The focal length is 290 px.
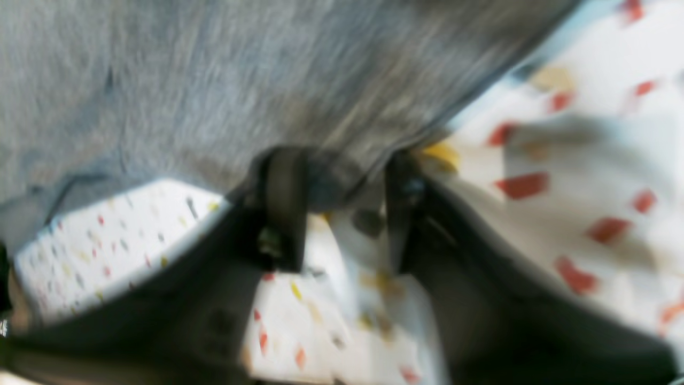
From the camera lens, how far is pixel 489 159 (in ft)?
0.293

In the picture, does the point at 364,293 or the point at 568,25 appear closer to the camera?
the point at 568,25

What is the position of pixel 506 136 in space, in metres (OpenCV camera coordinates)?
(0.051, -0.018, 0.091)

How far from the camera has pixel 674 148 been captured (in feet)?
0.247

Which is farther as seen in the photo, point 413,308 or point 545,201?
point 413,308

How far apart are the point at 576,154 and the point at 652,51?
2.9cm

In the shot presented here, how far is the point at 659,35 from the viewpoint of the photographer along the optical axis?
6.9 cm

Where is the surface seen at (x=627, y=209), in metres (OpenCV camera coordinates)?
(0.083, 0.005, 0.084)

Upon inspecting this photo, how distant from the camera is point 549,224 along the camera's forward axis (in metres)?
0.095

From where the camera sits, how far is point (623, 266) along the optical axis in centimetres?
9.0

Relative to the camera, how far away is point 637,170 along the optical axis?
0.080 meters

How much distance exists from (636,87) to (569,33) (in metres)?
0.022

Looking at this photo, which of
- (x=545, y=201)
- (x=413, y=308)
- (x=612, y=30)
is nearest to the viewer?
(x=612, y=30)

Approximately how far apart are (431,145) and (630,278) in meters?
0.074

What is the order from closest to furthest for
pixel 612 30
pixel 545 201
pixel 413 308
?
pixel 612 30 → pixel 545 201 → pixel 413 308

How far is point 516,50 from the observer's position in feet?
0.266

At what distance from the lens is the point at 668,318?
8.9cm

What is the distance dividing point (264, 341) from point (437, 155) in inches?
5.90

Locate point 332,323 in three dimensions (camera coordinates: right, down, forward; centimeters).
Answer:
(-0.5, 6.7, 15.0)

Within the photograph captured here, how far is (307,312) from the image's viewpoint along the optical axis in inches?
6.12

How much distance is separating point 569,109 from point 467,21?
0.038m

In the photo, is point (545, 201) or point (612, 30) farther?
point (545, 201)
